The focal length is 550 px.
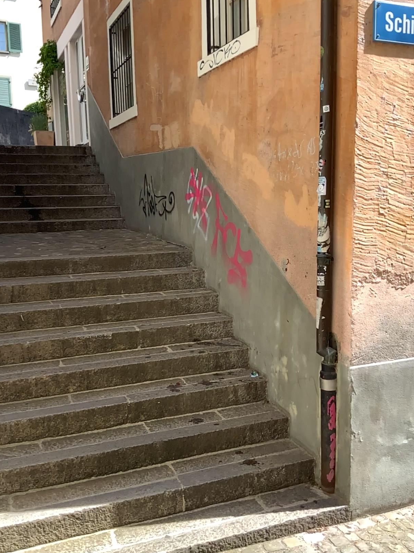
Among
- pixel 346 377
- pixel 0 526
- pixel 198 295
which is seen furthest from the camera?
pixel 198 295

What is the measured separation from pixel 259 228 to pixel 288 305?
650 mm

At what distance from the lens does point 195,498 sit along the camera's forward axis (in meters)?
3.28

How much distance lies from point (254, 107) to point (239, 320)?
167 centimetres

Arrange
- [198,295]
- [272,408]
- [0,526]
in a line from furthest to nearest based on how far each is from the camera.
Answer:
[198,295]
[272,408]
[0,526]

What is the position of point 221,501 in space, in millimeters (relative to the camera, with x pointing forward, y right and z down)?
(3328, 87, 1370)

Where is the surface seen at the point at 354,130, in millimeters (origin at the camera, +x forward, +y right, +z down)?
(3053, 825, -813)

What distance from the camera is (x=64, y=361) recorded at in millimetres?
3934

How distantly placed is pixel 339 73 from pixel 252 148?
1.11 m

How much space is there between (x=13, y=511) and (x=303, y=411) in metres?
1.89

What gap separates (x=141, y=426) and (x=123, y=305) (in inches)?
51.2

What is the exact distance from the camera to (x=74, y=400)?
367 cm

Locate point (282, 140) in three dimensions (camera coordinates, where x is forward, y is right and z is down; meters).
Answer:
(3.71, 0.51, -0.92)

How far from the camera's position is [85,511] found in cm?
303

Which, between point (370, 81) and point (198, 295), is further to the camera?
point (198, 295)

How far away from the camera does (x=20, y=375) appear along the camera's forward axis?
369 centimetres

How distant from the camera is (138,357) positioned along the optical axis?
4113 millimetres

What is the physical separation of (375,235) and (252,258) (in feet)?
4.04

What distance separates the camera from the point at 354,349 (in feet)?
10.6

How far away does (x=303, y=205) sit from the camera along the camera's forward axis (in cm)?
360

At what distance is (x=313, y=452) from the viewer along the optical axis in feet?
11.7

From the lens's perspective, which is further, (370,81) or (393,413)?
(393,413)

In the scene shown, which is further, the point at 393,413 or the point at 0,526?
the point at 393,413
